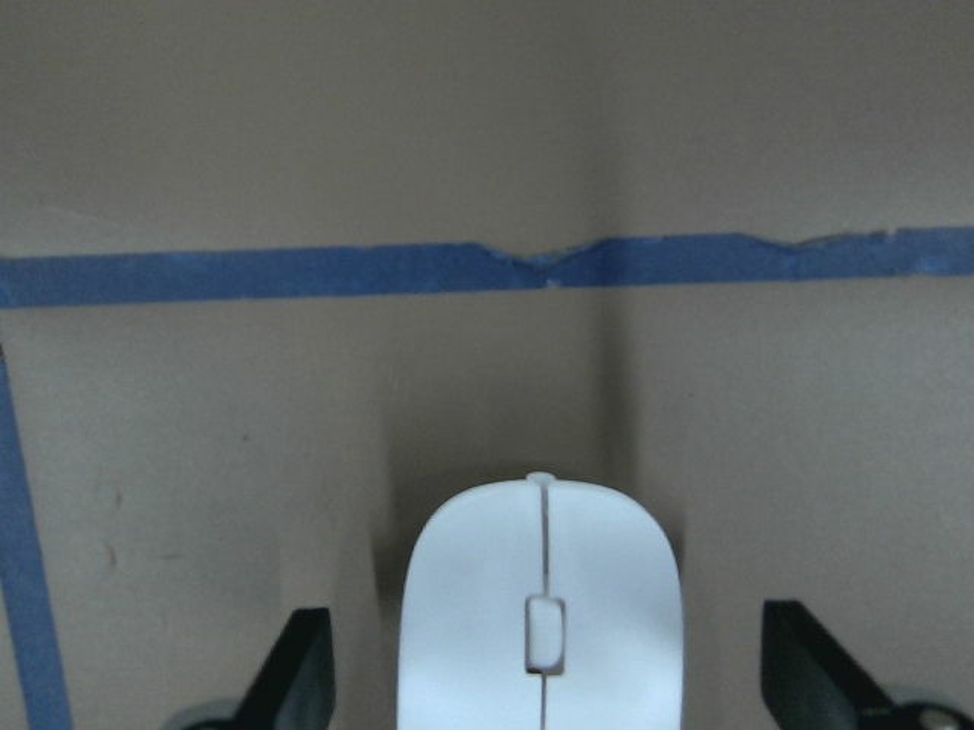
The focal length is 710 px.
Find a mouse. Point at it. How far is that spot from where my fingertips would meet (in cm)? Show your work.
Where the fingertips would meet: pixel (542, 619), depth ≈ 16.0 cm
Mouse: pixel (542, 604), depth ≈ 14.0 cm
Forward = object depth - fingertip depth = 14.0 - 16.0 = -2.0 cm
Right of the fingertips ≈ -0.1 cm
Down from the fingertips ≈ -1.0 cm
Total distance = sqrt(forward^2 + right^2 + down^2) = sqrt((-2.0)^2 + (-0.1)^2 + (-1.0)^2) = 2.2 cm
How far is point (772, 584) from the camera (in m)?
0.16
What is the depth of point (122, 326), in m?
0.14
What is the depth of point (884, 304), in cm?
15.0
